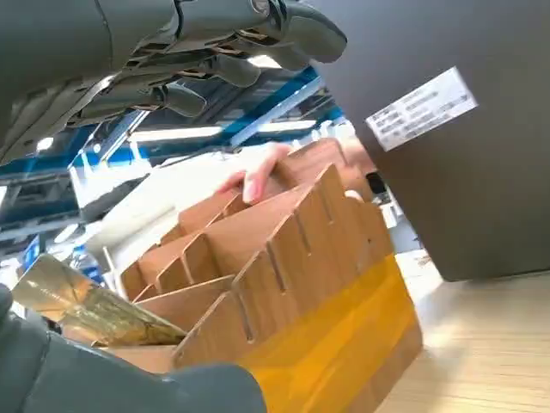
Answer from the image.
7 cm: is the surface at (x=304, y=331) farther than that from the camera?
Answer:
yes
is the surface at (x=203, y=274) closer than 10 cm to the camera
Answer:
no
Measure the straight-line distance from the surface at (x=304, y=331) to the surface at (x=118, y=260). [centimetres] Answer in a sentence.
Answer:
Between the surface at (x=304, y=331) and the surface at (x=118, y=260), the distance is 100.6 cm.
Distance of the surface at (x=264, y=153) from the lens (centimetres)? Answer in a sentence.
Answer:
The surface at (x=264, y=153) appears at a camera distance of 27.1 cm.
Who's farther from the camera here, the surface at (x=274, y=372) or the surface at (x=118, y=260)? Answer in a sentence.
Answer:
Of the surface at (x=274, y=372) and the surface at (x=118, y=260), the one sitting further away is the surface at (x=118, y=260).
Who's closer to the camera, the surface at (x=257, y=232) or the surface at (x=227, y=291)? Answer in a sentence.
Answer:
Between the surface at (x=227, y=291) and the surface at (x=257, y=232), the nearer to the camera turns out to be the surface at (x=227, y=291).
